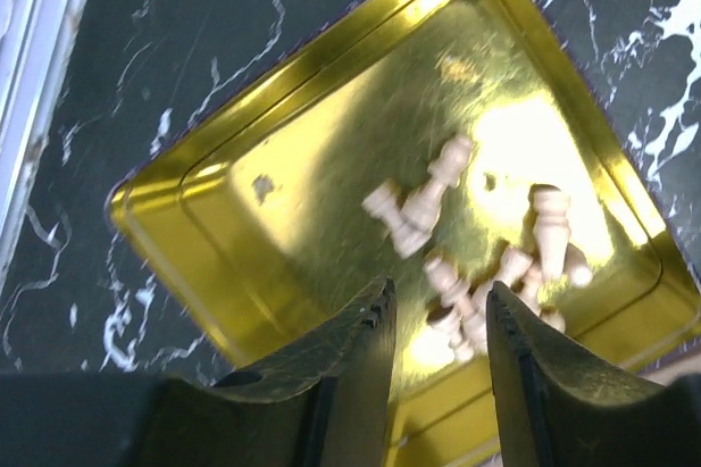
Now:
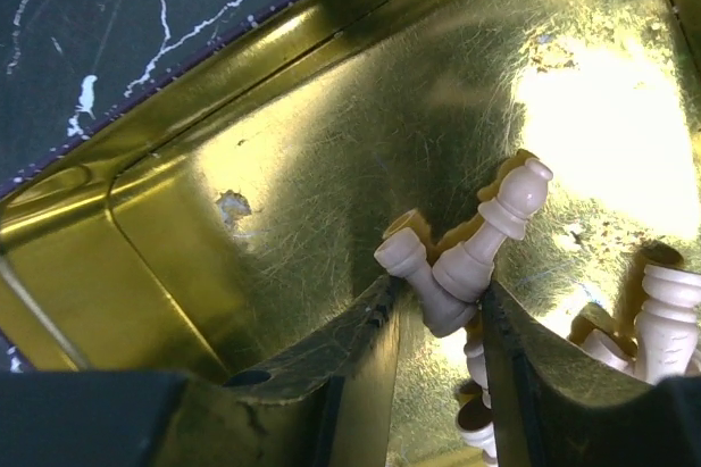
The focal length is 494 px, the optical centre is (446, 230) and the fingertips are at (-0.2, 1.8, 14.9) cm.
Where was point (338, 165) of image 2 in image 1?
[329, 151]
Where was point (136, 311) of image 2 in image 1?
[206, 257]
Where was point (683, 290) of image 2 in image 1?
[555, 203]
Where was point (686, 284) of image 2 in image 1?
[556, 199]
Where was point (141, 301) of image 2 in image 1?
[207, 252]
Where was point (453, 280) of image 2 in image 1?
[414, 218]
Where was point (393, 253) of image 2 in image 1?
[372, 201]
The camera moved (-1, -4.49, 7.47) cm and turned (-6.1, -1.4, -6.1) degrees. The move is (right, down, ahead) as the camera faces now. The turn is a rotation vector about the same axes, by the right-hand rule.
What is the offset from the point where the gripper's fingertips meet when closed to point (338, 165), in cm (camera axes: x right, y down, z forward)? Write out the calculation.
In image 1: (329, 151)
Lens distortion: small
Corrected for the turn = (329, 151) rotated by (6.1, 1.4, 6.1) degrees = (351, 85)
Shift in y = 85 - 165 = -80 px
Pixels from centre = 85 - 230 = -145 px
Depth = (focal length * move down - pixels from centre * move ahead) / shift = (494 * (-4.49) - (-145) * 7.47) / (-80) = (-2218.06 - (-1083.15)) / (-80) = -1134.91 / (-80) = 14.2 cm
Right of the camera = (x - centre x) * depth / focal length = (338 - 446) * 14.2 / 494 = -3.1 cm
Down from the camera = (y - centre y) * depth / focal length = (165 - 230) * 14.2 / 494 = -1.9 cm
From the fingertips = (right, down, depth) - fingertips = (-3.1, -1.9, 14.2) - (-0.2, 1.8, 14.9) = (-2.9, -3.7, -0.7) cm
Is that point where the fingertips would close? no
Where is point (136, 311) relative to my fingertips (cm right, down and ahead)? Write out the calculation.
In image 1: (206, 257)
Lens distortion: small
Corrected for the turn = (206, 257) rotated by (6.1, 1.4, 6.1) degrees = (221, 180)
Shift in y = 180 - 311 = -131 px
Pixels from centre = 180 - 230 = -50 px
Depth = (focal length * move down - pixels from centre * move ahead) / shift = (494 * (-4.49) - (-50) * 7.47) / (-131) = (-2218.06 - (-373.5)) / (-131) = -1844.56 / (-131) = 14.1 cm
Right of the camera: about -9.0 cm
Down from the camera: about 2.3 cm
From the fingertips = (right, down, depth) - fingertips = (-9.0, 2.3, 14.1) - (-0.2, 1.8, 14.9) = (-8.8, 0.5, -0.8) cm
Is that point where the fingertips would close? no
